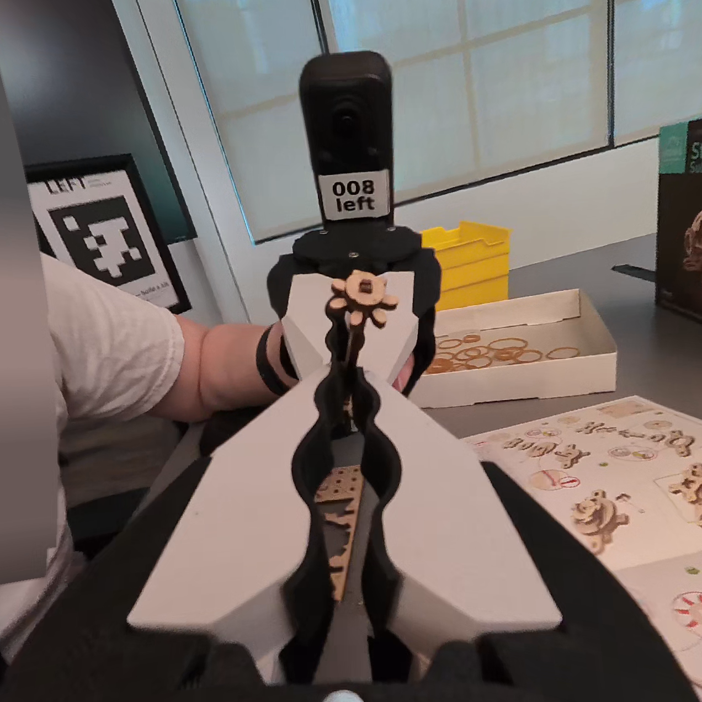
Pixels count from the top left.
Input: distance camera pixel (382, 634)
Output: 197 millimeters.
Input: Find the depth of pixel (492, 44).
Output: 2735 millimeters.
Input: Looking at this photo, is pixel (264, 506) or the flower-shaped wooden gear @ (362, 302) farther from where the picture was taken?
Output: The flower-shaped wooden gear @ (362, 302).
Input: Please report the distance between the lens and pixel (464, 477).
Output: 87 millimeters.
